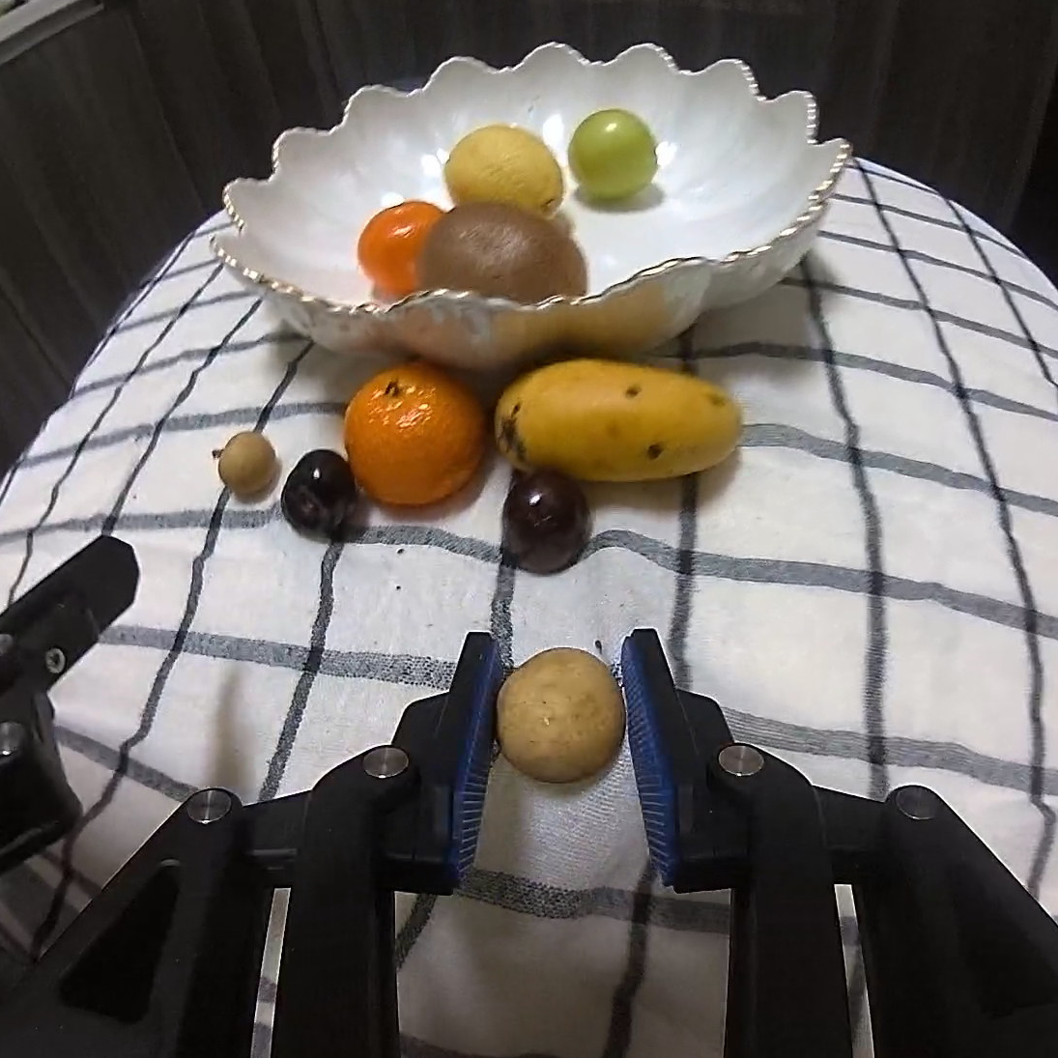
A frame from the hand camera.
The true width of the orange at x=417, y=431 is 5cm.
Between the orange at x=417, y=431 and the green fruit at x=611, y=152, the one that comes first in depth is the orange.
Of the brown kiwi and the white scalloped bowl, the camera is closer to the brown kiwi.
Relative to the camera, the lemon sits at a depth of 24cm.
